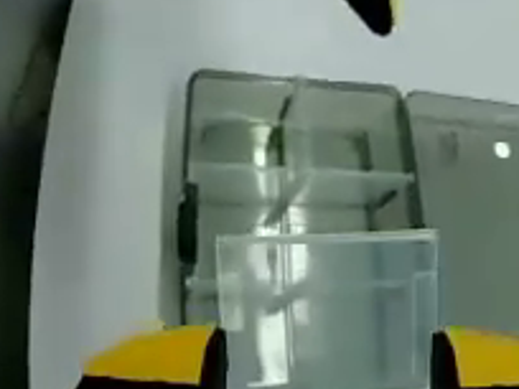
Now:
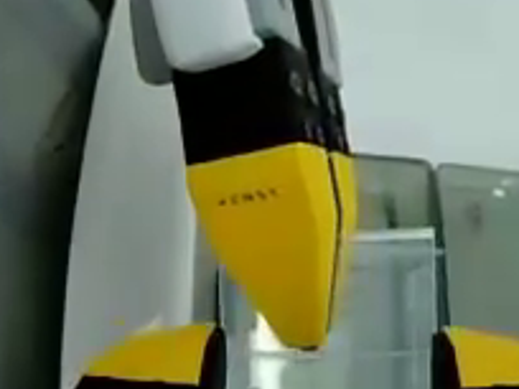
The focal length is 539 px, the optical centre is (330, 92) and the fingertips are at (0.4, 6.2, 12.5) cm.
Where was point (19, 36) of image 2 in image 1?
out of view
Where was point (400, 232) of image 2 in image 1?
[376, 173]
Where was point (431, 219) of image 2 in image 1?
[404, 152]
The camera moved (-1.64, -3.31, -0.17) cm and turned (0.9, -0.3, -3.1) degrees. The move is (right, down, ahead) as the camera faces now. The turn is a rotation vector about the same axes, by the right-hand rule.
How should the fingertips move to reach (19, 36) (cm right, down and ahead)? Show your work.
In image 1: out of view, so can't triangulate
Estimated depth ≈ 25.4 cm
Right of the camera ≈ -16.7 cm
Down from the camera ≈ -3.0 cm
From the fingertips = (right, down, depth) - fingertips = (-16.7, -3.0, 25.4) - (0.4, 6.2, 12.5) = (-17.1, -9.2, 12.9) cm
Between the fingers? no
